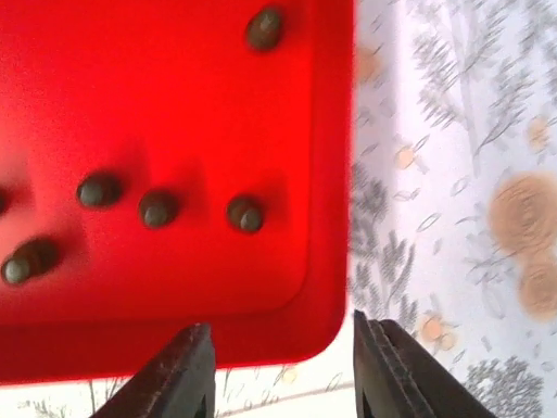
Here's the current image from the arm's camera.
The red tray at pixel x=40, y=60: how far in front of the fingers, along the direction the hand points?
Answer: 11.5 cm
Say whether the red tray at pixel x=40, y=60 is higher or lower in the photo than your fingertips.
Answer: higher
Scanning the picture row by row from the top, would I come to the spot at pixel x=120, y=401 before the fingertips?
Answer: nope
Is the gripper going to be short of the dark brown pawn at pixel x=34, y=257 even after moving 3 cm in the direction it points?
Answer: yep
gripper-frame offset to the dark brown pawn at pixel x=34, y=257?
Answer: left: 10.2 cm / down: 3.3 cm / forward: 7.8 cm
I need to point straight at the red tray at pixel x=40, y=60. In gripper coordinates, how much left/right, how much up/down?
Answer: left: 10.3 cm / up: 3.6 cm
